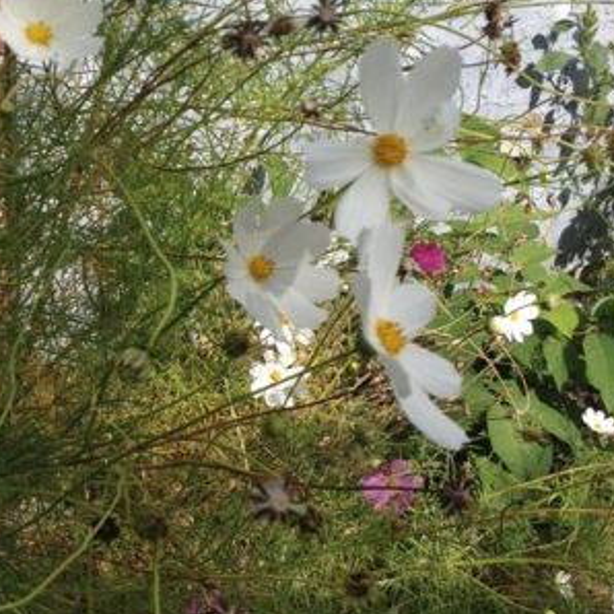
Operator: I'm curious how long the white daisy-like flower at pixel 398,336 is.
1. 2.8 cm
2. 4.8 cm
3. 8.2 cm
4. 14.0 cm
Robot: 3
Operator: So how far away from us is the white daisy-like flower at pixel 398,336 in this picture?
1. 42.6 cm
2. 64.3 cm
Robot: 2
